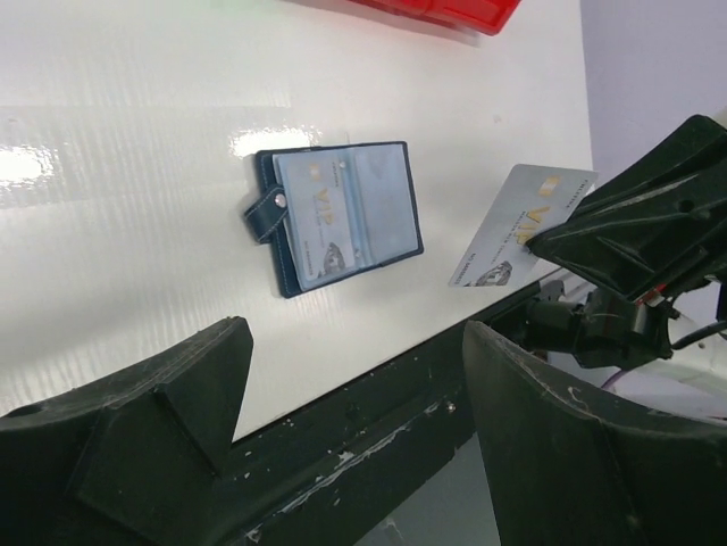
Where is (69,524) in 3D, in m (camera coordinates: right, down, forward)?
(-0.045, 0.037, 0.066)

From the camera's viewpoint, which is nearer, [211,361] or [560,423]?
[560,423]

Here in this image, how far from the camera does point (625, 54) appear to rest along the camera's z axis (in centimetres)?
66.2

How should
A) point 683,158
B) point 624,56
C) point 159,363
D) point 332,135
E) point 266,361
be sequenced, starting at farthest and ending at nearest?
point 624,56 > point 332,135 > point 266,361 > point 683,158 > point 159,363

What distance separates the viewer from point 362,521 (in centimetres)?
37.8

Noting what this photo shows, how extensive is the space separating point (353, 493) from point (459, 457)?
0.490 feet

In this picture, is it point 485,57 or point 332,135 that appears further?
point 485,57

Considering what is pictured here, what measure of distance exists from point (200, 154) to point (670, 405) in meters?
0.762

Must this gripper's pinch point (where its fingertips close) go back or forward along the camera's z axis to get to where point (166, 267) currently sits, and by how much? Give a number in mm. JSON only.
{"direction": "forward", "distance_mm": 114}

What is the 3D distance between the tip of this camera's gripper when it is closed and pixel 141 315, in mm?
165

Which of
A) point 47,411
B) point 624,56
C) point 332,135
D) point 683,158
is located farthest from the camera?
point 624,56

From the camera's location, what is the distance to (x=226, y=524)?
0.964ft

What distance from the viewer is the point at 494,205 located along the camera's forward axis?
0.729 ft

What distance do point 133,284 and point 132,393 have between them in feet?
0.630

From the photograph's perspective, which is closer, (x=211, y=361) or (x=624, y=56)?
(x=211, y=361)

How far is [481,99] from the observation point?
48.6 cm

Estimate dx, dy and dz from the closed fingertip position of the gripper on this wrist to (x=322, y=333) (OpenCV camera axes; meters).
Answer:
(-0.031, 0.027, 0.195)

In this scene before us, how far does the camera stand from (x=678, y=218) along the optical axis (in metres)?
0.247

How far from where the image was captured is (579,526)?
0.224 feet

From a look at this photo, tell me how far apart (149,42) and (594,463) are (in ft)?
0.974

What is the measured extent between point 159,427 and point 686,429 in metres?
0.088

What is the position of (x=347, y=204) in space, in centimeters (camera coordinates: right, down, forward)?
(-1.7, -5.7, 34.5)

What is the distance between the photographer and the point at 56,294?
0.744 ft

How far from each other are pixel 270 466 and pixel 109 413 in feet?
0.894

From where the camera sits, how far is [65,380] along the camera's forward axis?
23.1 centimetres

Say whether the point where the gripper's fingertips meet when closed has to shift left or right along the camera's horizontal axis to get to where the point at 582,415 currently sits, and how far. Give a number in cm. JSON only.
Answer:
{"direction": "right", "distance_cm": 3.9}

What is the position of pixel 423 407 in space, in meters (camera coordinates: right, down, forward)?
(0.053, 0.126, 0.429)
